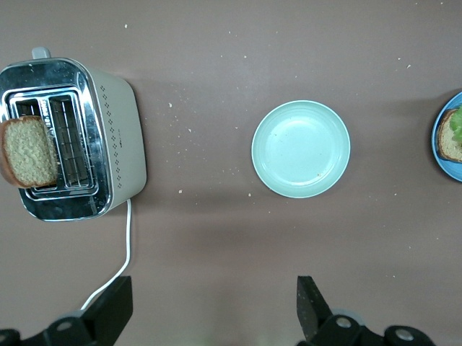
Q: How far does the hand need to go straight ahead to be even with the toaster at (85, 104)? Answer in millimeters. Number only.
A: 260
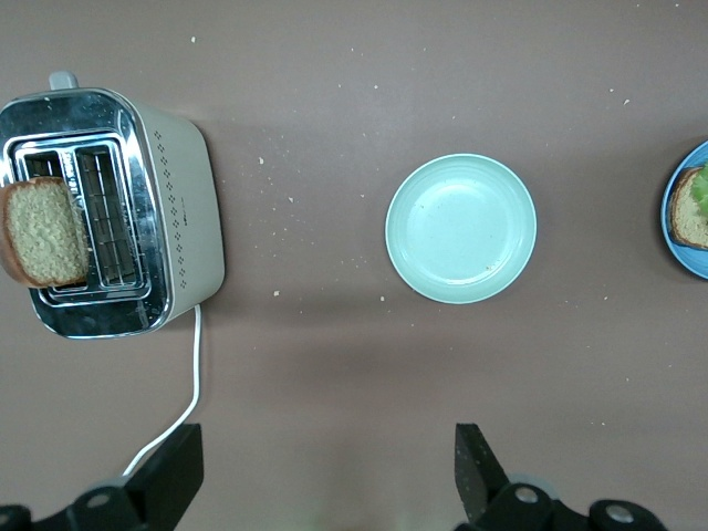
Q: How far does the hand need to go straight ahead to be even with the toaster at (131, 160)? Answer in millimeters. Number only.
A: 260
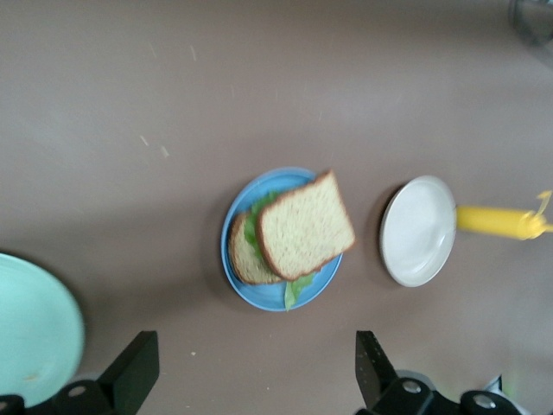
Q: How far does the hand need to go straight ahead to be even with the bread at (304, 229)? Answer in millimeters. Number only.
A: 247
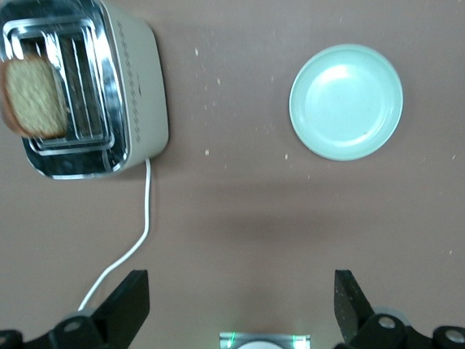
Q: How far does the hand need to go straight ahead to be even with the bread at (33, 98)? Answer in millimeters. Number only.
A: 244
